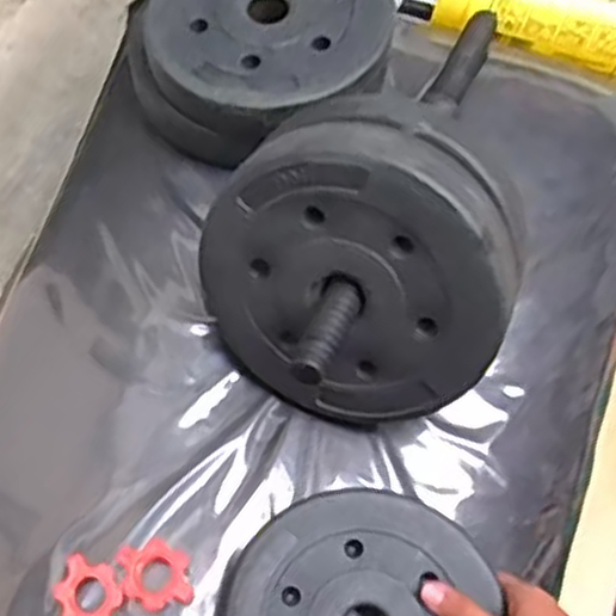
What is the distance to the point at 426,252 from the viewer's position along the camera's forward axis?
0.507 m

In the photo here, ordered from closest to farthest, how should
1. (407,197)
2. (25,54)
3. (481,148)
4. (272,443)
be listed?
(407,197) → (272,443) → (481,148) → (25,54)

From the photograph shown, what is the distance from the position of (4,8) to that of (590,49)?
1.073 meters

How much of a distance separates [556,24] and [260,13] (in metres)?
0.257

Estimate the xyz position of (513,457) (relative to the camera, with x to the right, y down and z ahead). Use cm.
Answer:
(14.2, 10.5, 63.1)

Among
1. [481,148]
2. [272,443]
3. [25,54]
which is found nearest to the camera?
[272,443]

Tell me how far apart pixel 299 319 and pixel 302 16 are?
22.9 centimetres

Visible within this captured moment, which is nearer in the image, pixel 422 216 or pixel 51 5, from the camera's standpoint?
pixel 422 216

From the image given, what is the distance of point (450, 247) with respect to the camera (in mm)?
500

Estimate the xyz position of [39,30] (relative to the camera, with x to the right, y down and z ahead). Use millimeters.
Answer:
(-443, -456, 1475)

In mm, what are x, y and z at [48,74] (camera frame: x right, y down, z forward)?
(-417, -373, 1429)

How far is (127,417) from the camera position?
608mm

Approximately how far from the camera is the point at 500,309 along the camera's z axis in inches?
20.26

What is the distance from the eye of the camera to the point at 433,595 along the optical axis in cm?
53.1

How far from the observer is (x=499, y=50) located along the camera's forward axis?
784mm

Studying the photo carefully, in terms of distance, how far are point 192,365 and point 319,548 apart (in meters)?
0.160

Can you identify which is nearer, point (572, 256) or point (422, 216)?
point (422, 216)

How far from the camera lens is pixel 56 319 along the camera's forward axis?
0.629 metres

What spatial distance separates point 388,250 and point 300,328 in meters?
0.087

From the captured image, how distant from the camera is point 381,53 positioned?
0.657 metres

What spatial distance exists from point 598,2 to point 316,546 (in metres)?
0.493

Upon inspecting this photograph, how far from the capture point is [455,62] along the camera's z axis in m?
0.695

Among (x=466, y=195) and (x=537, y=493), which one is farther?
(x=537, y=493)
